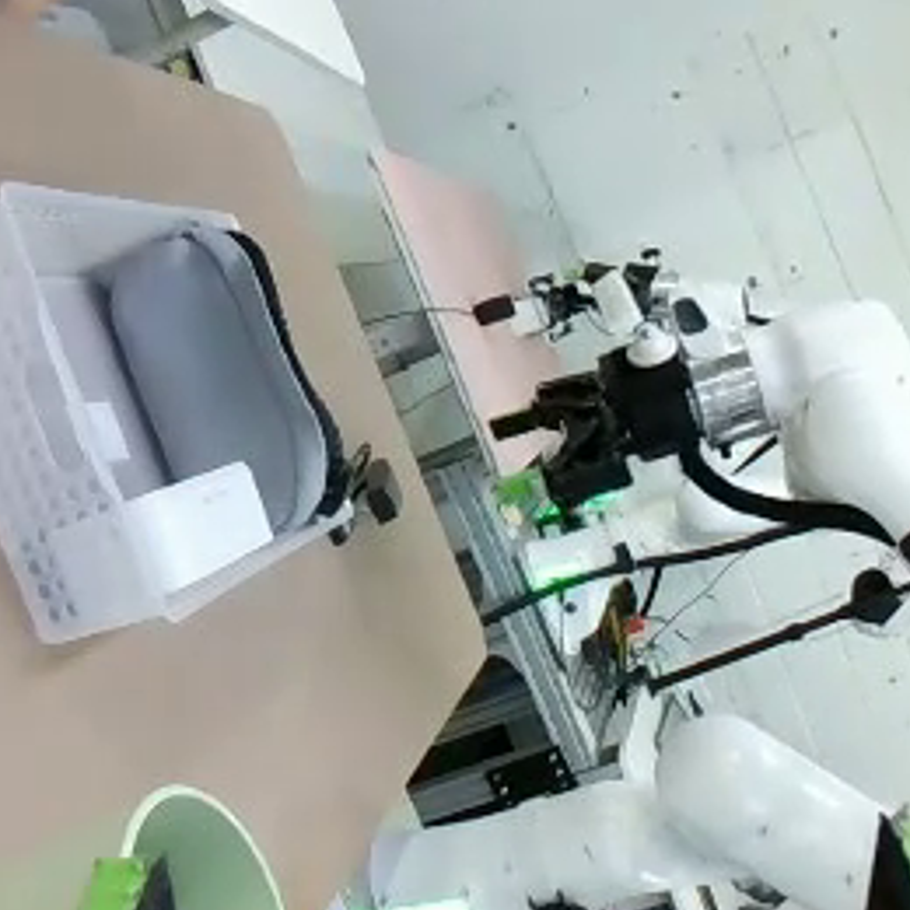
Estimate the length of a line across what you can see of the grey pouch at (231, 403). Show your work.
True size ≈ 18.6 cm
Opposite edges: (165, 240), (284, 532)
Size in pixels = √((284 - 165)² + (532 - 240)²) = 315 px
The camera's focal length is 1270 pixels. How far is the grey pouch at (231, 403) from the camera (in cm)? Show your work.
Depth = focal length × true size / size in pixels = 1270 × 18.6 / 315 = 75.0 cm
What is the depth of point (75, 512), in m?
0.559
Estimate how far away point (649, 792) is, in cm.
104.3
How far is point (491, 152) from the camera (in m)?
3.341
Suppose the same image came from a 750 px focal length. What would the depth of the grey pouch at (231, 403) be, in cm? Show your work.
Depth = focal length × true size / size in pixels = 750 × 18.6 / 315 = 44.3 cm
